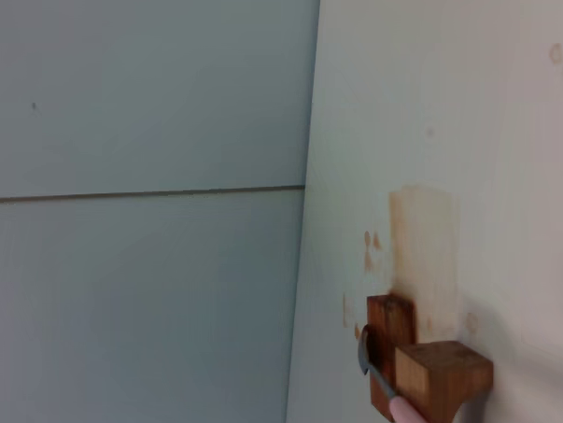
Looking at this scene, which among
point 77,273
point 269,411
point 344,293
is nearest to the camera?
point 344,293

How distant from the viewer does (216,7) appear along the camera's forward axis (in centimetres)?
44.6

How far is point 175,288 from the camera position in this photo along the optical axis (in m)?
0.521

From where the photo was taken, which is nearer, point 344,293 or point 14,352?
point 344,293

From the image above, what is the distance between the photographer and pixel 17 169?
1.487 feet

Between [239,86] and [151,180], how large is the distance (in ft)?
0.356

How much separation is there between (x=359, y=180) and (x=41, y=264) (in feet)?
0.932

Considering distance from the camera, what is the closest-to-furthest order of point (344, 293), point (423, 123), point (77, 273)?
1. point (423, 123)
2. point (344, 293)
3. point (77, 273)

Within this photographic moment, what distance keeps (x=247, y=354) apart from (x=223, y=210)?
0.156 m

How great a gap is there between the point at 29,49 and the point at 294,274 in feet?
0.970

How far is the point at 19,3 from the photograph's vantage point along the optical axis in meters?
0.415

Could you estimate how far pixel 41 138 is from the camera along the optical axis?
1.475 ft

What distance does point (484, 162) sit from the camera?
233 millimetres

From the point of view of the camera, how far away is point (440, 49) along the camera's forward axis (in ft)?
0.875

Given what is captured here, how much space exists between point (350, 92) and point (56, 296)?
30.7 cm

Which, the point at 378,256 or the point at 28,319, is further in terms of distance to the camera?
the point at 28,319

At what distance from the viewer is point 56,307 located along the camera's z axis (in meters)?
0.500

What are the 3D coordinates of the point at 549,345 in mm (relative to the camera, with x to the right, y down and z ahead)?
(94, 47, 200)

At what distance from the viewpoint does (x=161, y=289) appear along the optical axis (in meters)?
0.517

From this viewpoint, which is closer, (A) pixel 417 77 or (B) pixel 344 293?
(A) pixel 417 77

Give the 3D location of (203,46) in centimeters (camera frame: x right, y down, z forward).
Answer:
(-6.3, -13.2, 45.4)

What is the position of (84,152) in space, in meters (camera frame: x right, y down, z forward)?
(-0.159, -0.048, 0.461)

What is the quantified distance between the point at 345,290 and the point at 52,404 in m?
0.309
